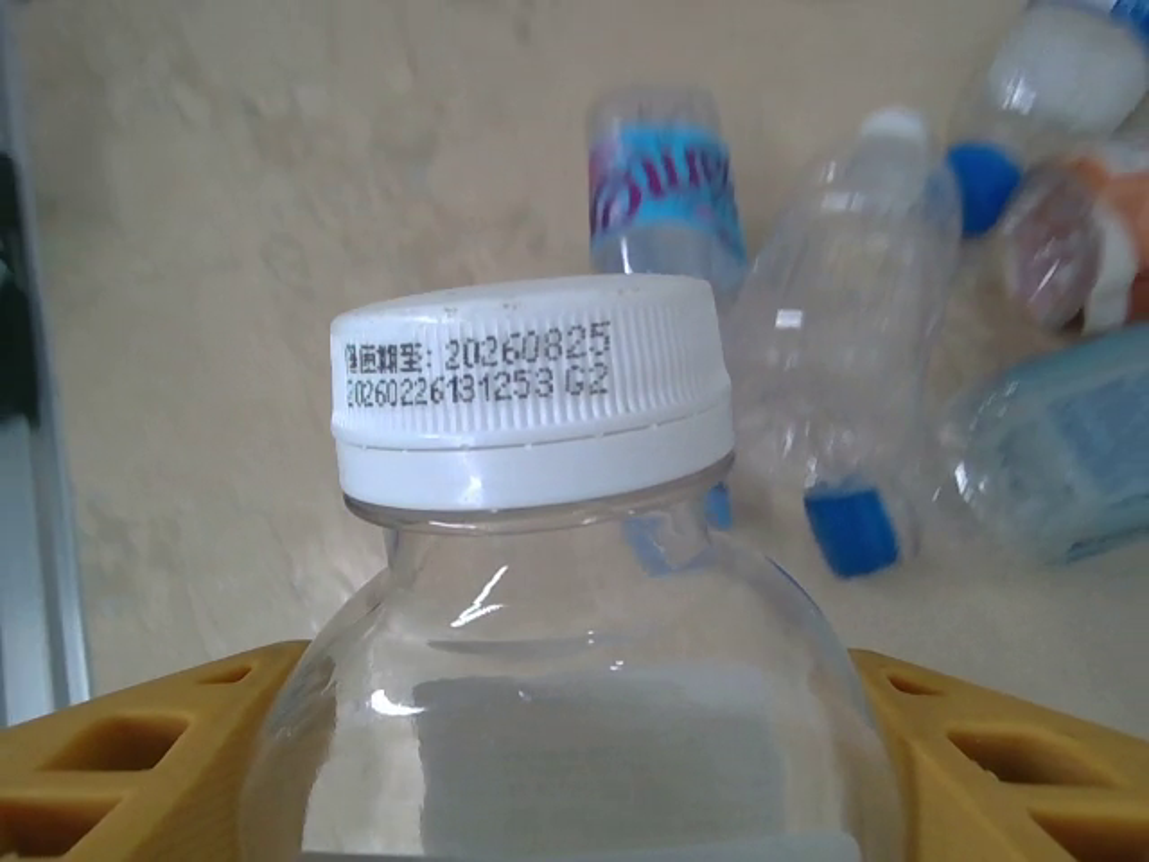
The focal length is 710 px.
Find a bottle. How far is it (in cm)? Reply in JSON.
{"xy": [835, 318], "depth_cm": 20.9}
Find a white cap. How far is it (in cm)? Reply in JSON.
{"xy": [552, 390], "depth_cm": 7.0}
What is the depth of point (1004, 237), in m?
0.252
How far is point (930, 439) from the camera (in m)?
0.215
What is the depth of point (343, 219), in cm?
35.9
